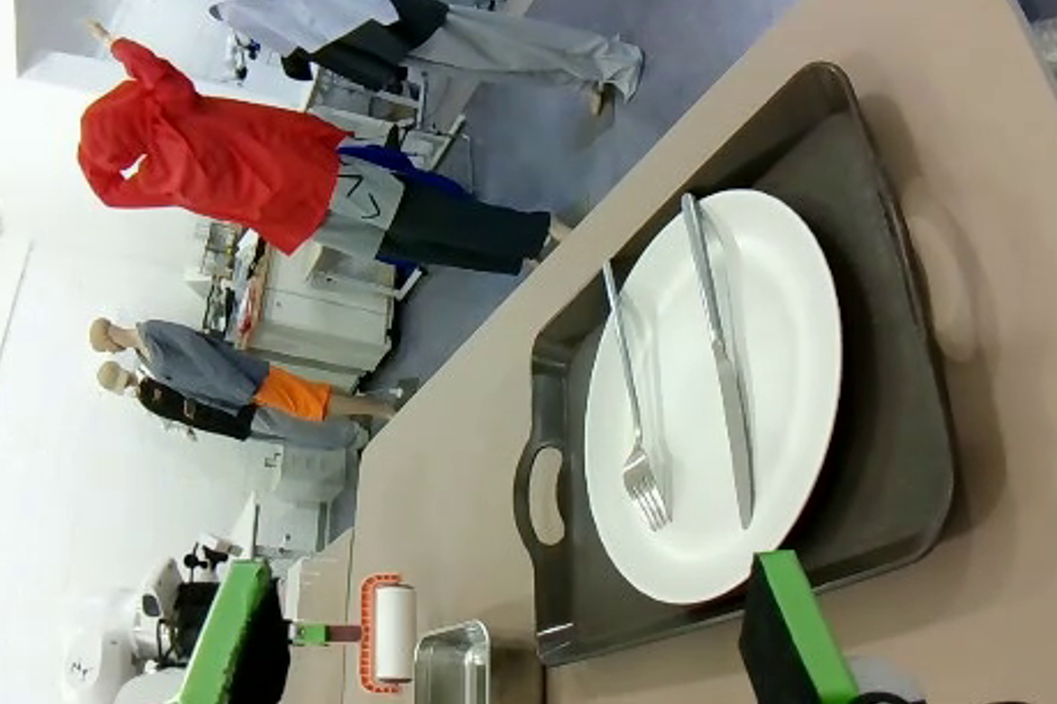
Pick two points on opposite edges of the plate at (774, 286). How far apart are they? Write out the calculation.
True span ≈ 25.5 cm
Opposite edges: (664, 601), (760, 194)
Apparent span = √((760 − 664)² + (601 − 194)²) = 418 px
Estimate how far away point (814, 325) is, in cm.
42.2
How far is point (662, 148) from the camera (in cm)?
64.9
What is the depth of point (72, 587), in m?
4.37
